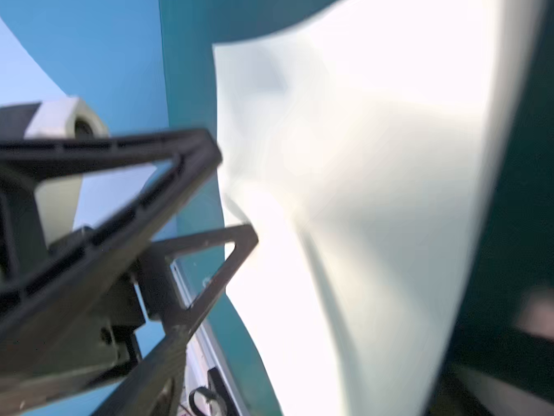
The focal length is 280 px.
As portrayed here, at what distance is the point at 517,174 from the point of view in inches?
2.40

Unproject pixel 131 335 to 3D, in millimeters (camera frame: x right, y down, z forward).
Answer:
(-79, 64, 160)

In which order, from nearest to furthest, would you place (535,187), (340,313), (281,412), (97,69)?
1. (535,187)
2. (340,313)
3. (281,412)
4. (97,69)

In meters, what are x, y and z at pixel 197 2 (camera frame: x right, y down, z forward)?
(-0.066, -0.160, 0.220)

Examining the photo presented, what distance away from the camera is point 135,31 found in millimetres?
355

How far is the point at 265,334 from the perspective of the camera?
20.2cm

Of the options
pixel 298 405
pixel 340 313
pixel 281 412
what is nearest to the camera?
pixel 340 313

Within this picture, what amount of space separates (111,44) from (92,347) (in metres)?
0.381

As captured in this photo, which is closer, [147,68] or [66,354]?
[66,354]

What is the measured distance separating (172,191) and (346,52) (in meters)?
0.070

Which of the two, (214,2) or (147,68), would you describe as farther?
(147,68)

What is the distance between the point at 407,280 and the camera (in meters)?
0.092

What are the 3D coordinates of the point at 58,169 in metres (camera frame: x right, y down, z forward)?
(-0.070, -0.012, 0.091)

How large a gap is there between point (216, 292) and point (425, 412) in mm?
121

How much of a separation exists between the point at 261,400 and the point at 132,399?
197 mm

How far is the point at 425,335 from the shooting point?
0.295 ft

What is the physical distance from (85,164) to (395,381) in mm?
129

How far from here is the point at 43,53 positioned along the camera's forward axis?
33.7 centimetres

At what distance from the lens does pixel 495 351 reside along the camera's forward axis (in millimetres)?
73

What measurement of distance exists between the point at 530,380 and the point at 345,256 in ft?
0.199

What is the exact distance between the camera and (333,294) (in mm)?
127

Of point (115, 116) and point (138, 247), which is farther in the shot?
point (115, 116)

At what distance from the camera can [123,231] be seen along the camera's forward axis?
0.083 metres
